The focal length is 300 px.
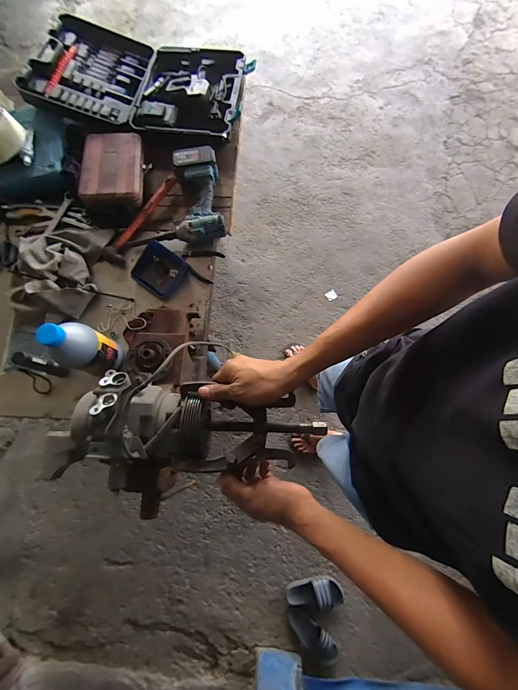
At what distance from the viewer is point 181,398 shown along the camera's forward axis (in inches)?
17.46

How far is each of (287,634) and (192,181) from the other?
1659 mm

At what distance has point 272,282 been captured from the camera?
5.092 feet

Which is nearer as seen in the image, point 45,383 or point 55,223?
point 45,383

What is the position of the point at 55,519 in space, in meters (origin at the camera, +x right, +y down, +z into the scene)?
(-0.877, 0.751, 1.309)

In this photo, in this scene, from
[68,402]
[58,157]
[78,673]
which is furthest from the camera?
[78,673]

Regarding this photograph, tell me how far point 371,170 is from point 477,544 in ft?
6.166

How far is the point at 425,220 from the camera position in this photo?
1571 millimetres

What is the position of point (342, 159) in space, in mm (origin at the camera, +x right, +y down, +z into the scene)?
(473, -1046, 1673)

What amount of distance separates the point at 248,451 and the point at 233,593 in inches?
47.84

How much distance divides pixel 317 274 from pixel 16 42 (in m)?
2.264

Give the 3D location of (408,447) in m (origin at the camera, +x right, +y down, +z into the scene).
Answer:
(0.186, 0.127, 0.373)

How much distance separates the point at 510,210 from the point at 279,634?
5.220 feet

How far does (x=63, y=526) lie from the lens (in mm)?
1305

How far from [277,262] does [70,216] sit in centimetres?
98.9

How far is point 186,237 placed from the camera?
760 millimetres

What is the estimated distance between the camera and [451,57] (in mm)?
1735

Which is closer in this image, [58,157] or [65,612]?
[58,157]

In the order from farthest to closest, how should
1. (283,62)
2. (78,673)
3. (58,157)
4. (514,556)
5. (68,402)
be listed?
1. (283,62)
2. (78,673)
3. (58,157)
4. (68,402)
5. (514,556)

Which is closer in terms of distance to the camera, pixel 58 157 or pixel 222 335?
pixel 58 157

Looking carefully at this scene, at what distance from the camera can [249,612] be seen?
1229mm

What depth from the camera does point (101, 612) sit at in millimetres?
1238

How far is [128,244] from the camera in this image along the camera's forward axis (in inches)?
30.20
